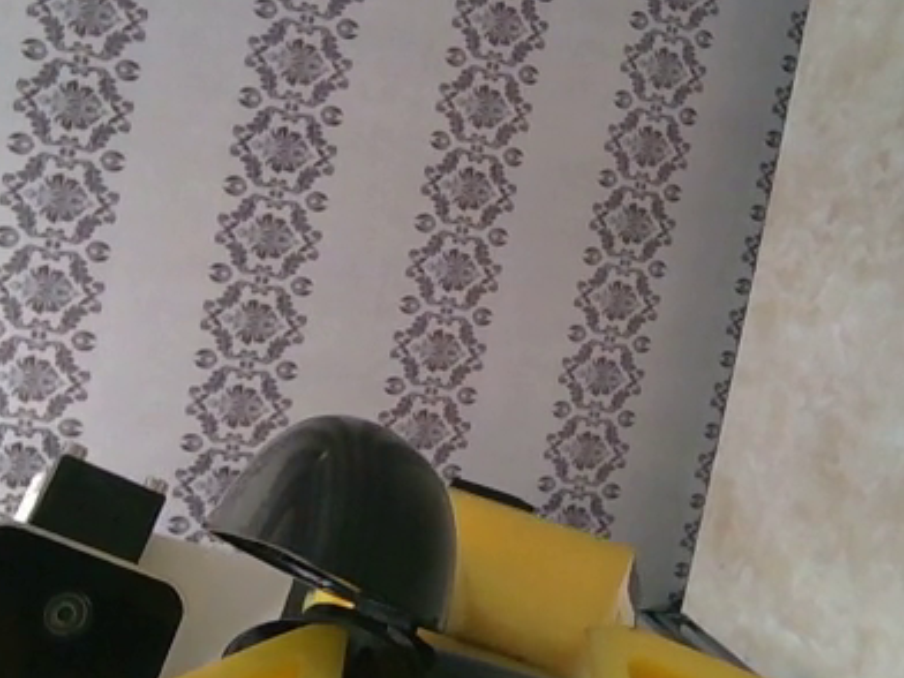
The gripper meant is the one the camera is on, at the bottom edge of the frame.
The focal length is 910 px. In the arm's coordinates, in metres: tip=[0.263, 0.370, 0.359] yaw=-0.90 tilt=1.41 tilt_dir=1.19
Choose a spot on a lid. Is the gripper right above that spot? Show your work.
Lid: pixel (340, 506)
Spot straight below the gripper: (467, 673)
Gap right in the image ~ 0.012 m, after correcting for the viewing angle (in raw pixels, the point is left of the landing spot)
Gap up in the image ~ 0.011 m
Image right, in the arm's axes = (cos(yaw), sin(yaw)) = (cos(-0.90), sin(-0.90)) = (0.622, -0.783)
Image up, in the arm's axes = (-sin(yaw), cos(yaw)) = (0.783, 0.622)
Move = gap right * image right + gap up * image up = 0.012 * (0.622, -0.783) + 0.011 * (0.783, 0.622) = (0.016, -0.003) m
Target = tip + move = (0.263, 0.370) + (0.016, -0.003) = (0.279, 0.367) m
Length of the move = sqrt(0.016**2 + (-0.003)**2) = 0.016 m
Lined up (within 0.02 m)? 0.016 < 0.02, so yes
